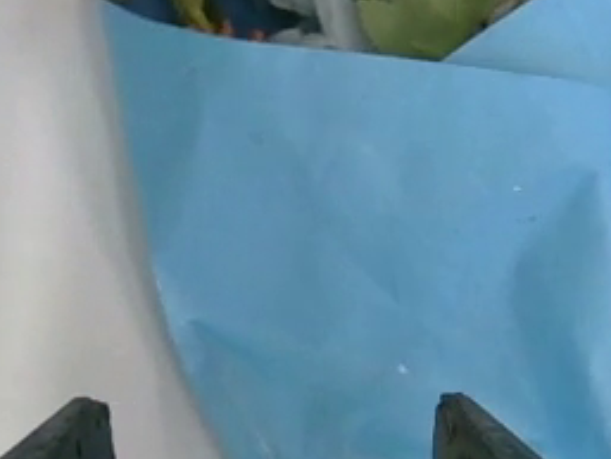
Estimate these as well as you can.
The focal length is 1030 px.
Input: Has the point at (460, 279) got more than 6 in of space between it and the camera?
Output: yes
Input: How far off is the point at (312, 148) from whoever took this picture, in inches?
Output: about 11.0 in
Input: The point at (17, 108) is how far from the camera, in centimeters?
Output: about 32.6 cm
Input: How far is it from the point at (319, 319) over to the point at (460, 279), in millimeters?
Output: about 39 mm
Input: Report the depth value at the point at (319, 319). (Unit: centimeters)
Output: about 28.1 cm
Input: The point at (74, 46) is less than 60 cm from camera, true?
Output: yes
